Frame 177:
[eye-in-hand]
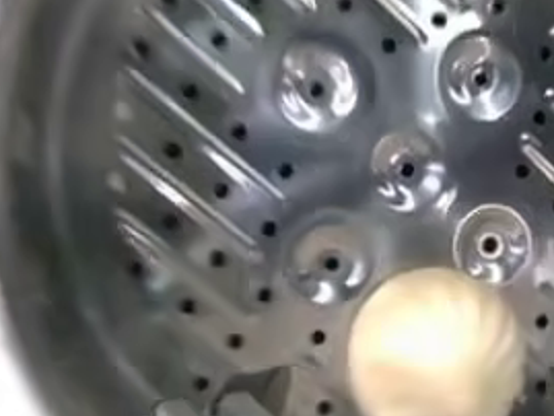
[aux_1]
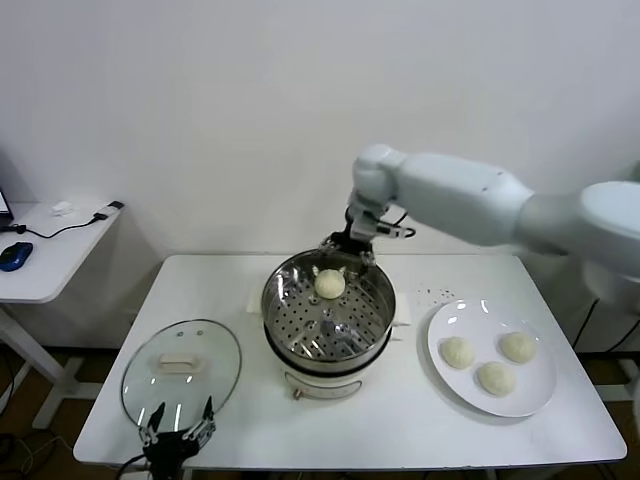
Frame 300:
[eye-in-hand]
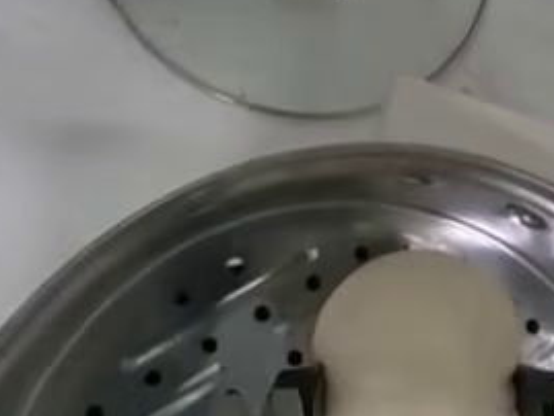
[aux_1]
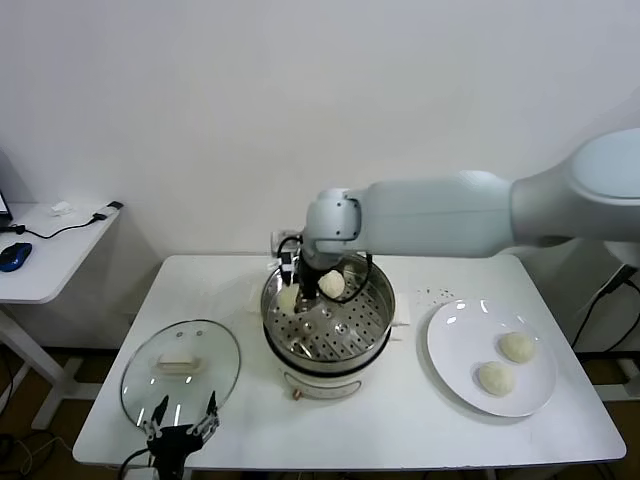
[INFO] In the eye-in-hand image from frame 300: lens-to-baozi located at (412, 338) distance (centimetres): 22
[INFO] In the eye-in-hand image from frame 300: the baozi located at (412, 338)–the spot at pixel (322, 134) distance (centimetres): 26
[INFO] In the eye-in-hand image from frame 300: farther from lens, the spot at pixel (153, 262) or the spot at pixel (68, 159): spot at pixel (68, 159)
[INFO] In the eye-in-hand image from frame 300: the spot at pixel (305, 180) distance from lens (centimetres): 23
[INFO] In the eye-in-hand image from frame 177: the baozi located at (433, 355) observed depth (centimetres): 26
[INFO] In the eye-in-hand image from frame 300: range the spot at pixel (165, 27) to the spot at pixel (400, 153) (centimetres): 28
